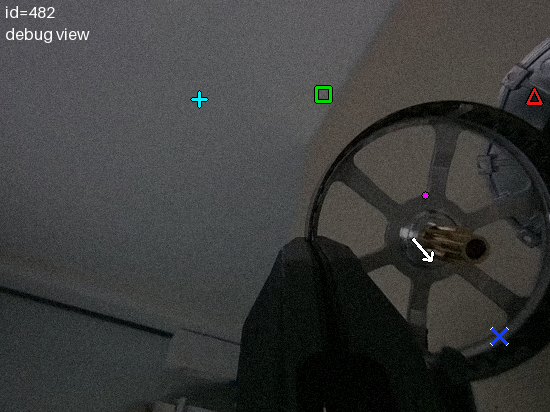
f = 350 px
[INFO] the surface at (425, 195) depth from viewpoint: 10.6 cm
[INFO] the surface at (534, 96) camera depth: 13.3 cm
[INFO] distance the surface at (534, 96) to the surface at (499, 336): 9.3 cm
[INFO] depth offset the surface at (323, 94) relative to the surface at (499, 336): 64.8 cm
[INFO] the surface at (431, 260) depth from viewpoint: 9.9 cm
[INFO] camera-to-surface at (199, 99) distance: 76.2 cm
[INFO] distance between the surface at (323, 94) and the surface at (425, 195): 68.1 cm
